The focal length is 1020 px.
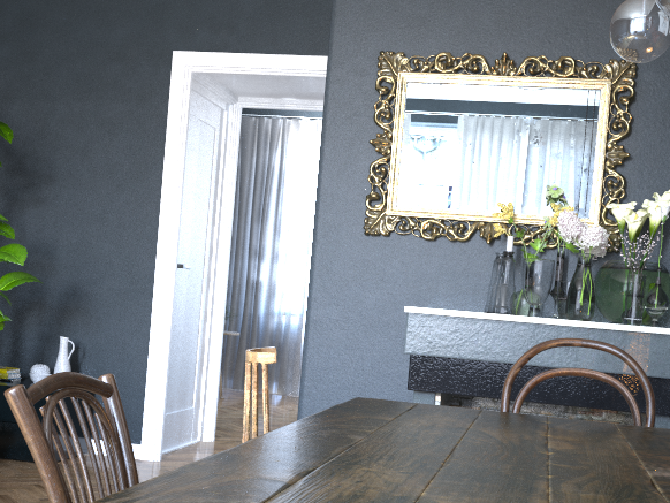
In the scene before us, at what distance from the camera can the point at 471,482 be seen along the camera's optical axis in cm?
140

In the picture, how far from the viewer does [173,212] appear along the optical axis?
224 inches

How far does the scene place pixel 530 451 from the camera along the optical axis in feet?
5.89

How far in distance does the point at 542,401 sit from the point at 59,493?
2.45 m

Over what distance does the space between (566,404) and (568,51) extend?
59.3 inches

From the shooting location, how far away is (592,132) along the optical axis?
13.6 feet

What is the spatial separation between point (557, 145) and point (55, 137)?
3.04 metres

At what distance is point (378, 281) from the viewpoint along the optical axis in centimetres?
431

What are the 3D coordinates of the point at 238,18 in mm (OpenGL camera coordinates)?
(-528, 1272, -5715)

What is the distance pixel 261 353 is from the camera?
6.63ft

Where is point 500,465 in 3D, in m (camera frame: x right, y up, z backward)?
(0.26, -0.34, -1.59)

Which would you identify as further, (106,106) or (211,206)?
(211,206)

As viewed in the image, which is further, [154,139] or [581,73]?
[154,139]

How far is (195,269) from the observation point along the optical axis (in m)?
6.26

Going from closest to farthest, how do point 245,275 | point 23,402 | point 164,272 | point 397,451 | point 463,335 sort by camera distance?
1. point 23,402
2. point 397,451
3. point 463,335
4. point 164,272
5. point 245,275

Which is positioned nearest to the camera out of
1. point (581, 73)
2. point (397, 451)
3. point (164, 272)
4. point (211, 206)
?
point (397, 451)

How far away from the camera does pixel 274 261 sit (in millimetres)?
10301

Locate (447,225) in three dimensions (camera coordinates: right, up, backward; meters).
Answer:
(0.47, 0.11, -4.26)

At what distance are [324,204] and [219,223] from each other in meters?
2.31

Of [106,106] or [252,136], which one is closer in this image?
[106,106]

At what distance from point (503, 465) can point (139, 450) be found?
433 cm

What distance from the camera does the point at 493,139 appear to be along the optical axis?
166 inches

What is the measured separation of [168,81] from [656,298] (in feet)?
10.4
